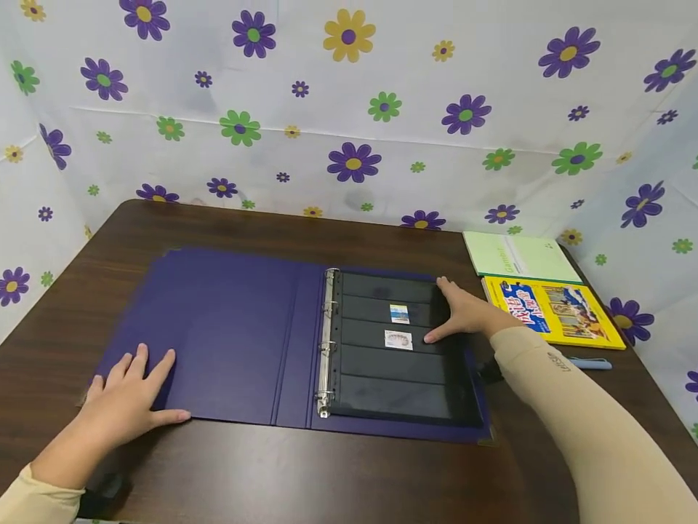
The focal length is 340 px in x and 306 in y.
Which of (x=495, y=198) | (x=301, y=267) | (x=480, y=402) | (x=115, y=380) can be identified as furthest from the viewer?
(x=495, y=198)

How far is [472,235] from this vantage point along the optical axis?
78.4 centimetres

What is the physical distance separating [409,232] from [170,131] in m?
0.537

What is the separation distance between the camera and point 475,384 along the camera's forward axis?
521 mm

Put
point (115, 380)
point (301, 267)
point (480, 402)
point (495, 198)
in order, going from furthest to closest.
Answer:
point (495, 198) > point (301, 267) > point (480, 402) > point (115, 380)

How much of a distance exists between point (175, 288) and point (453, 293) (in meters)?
0.470

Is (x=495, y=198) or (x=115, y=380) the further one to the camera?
(x=495, y=198)

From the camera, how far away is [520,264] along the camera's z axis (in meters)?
0.747

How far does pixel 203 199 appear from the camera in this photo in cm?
71.3

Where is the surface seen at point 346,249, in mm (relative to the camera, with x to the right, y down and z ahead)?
(-5, -27, 702)

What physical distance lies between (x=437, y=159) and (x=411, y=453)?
52.5 cm

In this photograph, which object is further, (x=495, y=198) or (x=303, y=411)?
(x=495, y=198)

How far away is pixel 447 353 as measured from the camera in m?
0.573

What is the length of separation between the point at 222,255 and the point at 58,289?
280 mm

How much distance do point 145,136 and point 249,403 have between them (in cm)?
55.5

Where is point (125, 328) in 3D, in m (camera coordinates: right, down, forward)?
(-0.346, 0.115, 0.491)

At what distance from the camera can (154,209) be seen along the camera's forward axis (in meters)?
0.706

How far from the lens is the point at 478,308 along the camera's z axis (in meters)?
0.534

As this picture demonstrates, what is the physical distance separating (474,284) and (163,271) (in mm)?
581

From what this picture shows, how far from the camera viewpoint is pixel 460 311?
1.796 ft

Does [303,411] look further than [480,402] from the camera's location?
No

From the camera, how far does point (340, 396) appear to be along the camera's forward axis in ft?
1.543

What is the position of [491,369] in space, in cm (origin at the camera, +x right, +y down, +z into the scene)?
(20.4, 17.2, 51.1)
